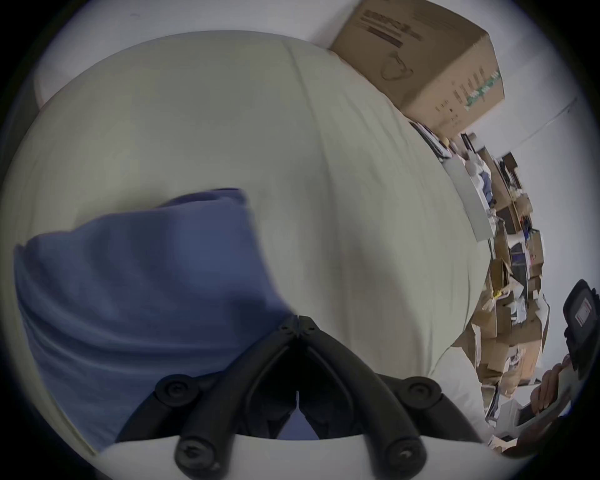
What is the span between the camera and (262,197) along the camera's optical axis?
0.13 m

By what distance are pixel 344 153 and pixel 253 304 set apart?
0.19m

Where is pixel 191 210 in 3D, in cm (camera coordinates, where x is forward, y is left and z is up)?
(10.0, 7.1, 2.0)

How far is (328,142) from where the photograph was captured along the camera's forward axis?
0.19m

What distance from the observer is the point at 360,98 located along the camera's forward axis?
0.971ft

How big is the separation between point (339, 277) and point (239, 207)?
0.09 m

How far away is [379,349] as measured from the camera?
0.14 meters

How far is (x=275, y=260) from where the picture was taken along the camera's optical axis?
12.3 centimetres

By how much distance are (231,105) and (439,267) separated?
0.35m

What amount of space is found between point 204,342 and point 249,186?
4.59 inches

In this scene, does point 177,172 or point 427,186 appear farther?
point 427,186

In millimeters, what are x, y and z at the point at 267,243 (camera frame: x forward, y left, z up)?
(125, 23, -2)

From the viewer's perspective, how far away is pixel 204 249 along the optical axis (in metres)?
0.10

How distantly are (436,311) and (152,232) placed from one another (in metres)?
0.32

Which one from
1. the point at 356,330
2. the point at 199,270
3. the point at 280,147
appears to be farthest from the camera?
the point at 280,147

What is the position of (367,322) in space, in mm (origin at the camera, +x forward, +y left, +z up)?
(136, -58, -71)

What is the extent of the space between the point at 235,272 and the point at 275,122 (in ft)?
0.53

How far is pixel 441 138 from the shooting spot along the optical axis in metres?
0.55

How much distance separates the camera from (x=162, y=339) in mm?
75

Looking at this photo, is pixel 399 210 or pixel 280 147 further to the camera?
pixel 399 210

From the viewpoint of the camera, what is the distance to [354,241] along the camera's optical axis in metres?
0.15

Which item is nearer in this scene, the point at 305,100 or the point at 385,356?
the point at 385,356

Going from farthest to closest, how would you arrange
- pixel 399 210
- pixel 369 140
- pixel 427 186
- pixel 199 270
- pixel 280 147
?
pixel 427 186 > pixel 369 140 > pixel 399 210 > pixel 280 147 > pixel 199 270
